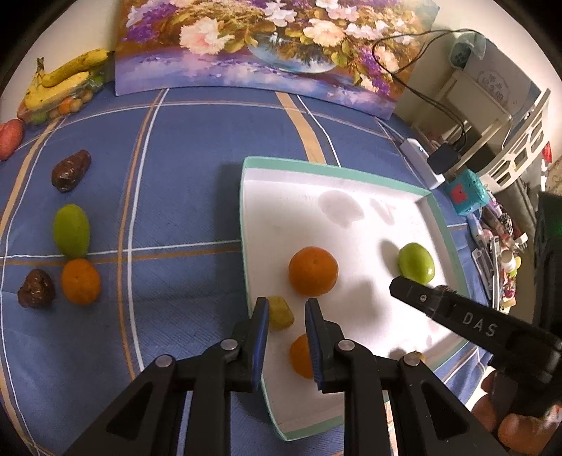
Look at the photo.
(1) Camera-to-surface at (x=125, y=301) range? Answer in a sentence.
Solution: The surface at (x=125, y=301) appears at a camera distance of 12.6 cm.
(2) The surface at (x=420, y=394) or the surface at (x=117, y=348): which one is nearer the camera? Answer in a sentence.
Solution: From the camera's viewpoint, the closer of the surface at (x=420, y=394) and the surface at (x=117, y=348) is the surface at (x=420, y=394).
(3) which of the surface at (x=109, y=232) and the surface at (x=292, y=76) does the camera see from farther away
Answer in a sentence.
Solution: From the camera's viewpoint, the farther of the surface at (x=109, y=232) and the surface at (x=292, y=76) is the surface at (x=292, y=76).
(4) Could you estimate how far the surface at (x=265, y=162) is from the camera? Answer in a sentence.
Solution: From the lens, the surface at (x=265, y=162) is about 18.7 cm away.
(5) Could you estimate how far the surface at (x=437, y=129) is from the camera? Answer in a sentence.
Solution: The distance between the lens and the surface at (x=437, y=129) is 55.0 cm.
